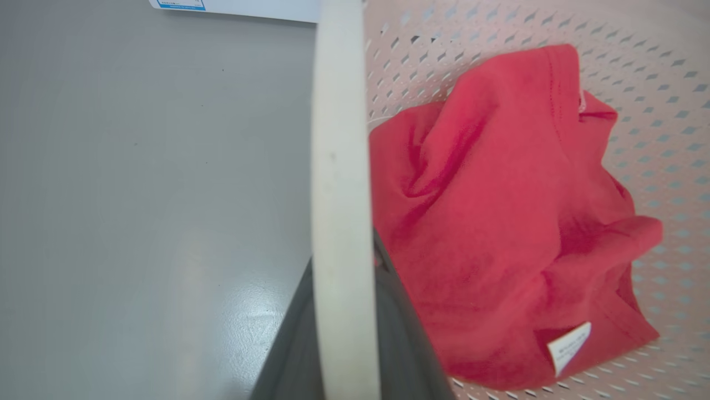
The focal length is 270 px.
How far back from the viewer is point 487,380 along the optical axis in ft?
0.48

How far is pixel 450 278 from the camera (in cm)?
13.8

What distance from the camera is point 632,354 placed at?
164 mm

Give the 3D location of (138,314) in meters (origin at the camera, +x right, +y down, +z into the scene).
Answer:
(-0.146, 0.084, 0.177)

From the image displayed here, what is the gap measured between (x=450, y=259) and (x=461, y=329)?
0.119 feet

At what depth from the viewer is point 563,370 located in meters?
0.15

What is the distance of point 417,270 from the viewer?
0.14m

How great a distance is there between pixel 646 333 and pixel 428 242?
0.574 feet

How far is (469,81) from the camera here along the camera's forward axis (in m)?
0.16

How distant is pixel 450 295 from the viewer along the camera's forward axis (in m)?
0.14

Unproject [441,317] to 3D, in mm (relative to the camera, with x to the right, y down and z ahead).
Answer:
(45, 65, 138)

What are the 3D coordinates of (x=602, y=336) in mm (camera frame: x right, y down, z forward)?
(161, 95, 165)

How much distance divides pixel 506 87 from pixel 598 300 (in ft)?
0.49

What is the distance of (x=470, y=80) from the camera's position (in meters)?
0.16

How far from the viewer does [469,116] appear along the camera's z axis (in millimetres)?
157
